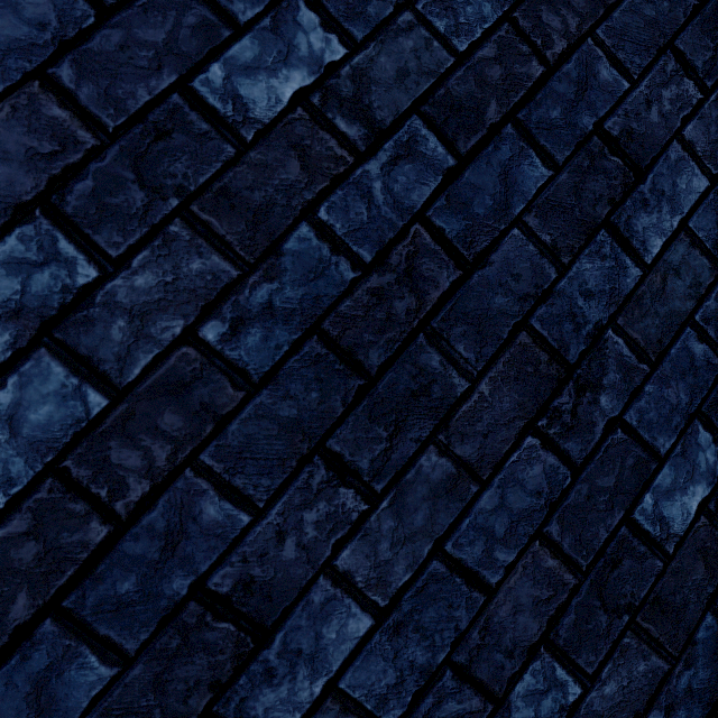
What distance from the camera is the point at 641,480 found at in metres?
0.97

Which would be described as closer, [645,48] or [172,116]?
[172,116]

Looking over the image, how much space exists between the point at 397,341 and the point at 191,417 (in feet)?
1.58

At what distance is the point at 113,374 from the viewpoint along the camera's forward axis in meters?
0.73

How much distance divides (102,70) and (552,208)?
1.08 meters

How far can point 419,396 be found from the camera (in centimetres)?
85

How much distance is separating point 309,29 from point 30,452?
1087 millimetres

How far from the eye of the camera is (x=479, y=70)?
91 centimetres

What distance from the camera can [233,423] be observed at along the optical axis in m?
0.77

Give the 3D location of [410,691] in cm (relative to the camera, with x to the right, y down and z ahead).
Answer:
(12, 76, 82)

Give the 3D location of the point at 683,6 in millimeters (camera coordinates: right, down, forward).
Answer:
(951, -1033, 1051)

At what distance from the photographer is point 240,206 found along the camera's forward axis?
788 mm

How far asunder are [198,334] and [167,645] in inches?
25.1

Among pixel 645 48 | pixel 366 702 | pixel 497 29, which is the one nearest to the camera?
pixel 366 702

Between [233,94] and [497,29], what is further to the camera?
[497,29]

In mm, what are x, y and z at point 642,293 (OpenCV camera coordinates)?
(779, -181, 988)

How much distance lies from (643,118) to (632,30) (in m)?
0.25

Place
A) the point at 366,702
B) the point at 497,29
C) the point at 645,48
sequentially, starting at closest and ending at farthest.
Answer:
the point at 366,702
the point at 497,29
the point at 645,48

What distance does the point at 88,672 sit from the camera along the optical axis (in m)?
0.70

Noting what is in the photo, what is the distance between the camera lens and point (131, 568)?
723 millimetres

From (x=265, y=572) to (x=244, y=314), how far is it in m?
0.56

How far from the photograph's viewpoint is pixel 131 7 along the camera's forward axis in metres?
0.76

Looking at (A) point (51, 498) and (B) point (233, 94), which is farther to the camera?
(B) point (233, 94)
